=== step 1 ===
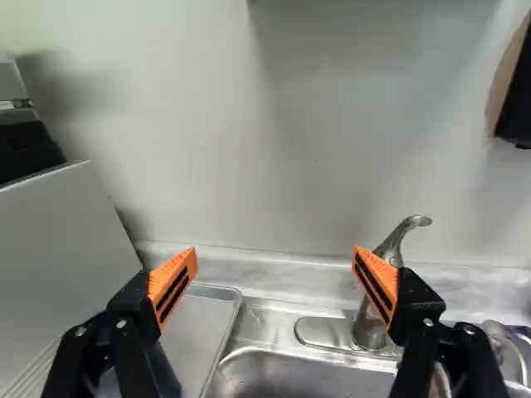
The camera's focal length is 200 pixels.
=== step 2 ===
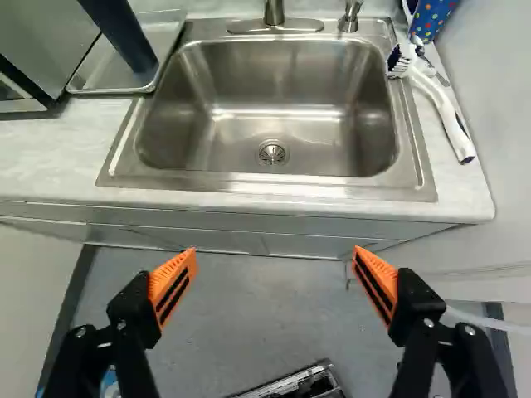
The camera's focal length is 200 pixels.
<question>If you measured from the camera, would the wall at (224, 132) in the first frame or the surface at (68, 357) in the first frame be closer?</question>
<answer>the surface at (68, 357) in the first frame</answer>
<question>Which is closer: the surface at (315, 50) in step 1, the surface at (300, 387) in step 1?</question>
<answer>the surface at (315, 50) in step 1</answer>
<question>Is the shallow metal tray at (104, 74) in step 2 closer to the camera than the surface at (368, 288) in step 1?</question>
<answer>no</answer>
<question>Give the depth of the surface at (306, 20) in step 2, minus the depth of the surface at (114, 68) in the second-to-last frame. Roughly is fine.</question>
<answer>20cm</answer>
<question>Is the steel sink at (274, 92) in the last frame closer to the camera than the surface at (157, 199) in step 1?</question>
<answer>no</answer>
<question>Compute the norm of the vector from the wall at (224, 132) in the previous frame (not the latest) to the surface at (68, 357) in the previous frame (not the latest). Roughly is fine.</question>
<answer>around 32cm</answer>
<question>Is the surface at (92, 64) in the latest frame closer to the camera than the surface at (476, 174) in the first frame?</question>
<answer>no</answer>
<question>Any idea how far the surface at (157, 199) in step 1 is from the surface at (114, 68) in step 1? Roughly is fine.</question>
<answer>around 25cm</answer>
